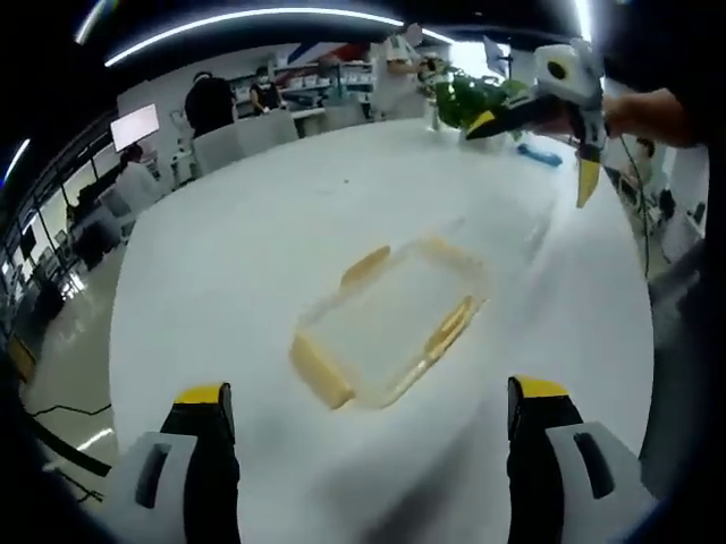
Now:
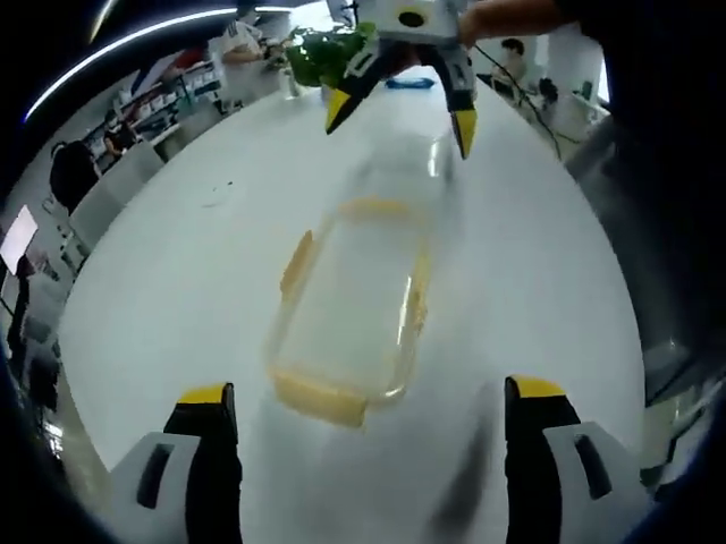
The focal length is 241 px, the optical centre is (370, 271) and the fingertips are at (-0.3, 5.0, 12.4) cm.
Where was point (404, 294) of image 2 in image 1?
[435, 328]
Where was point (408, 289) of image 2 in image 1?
[439, 326]
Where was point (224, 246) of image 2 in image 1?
[317, 228]
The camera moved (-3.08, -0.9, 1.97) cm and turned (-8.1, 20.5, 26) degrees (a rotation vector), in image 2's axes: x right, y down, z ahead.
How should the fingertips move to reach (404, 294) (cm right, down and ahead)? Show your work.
In image 1: (435, 328)
Lens distortion: too large to triangulate
Depth ≈ 18.6 cm
Right of the camera = (x - centre x) × depth / focal length = (404 - 370) × 18.6 / 241 = 2.6 cm
Down from the camera = (y - centre y) × depth / focal length = (294 - 271) × 18.6 / 241 = 1.8 cm
Offset = (right, down, depth) - fingertips = (2.6, 1.8, 18.6) - (-0.3, 5.0, 12.4) = (2.9, -3.2, 6.2) cm
Between the fingers? no
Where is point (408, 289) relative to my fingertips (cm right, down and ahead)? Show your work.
In image 1: (439, 326)
Lens distortion: too large to triangulate
Depth ≈ 18.8 cm
Right of the camera = (x - centre x) × depth / focal length = (408 - 370) × 18.8 / 241 = 3.0 cm
Down from the camera = (y - centre y) × depth / focal length = (289 - 271) × 18.8 / 241 = 1.4 cm
Offset = (right, down, depth) - fingertips = (3.0, 1.4, 18.8) - (-0.3, 5.0, 12.4) = (3.3, -3.6, 6.4) cm
Between the fingers? no
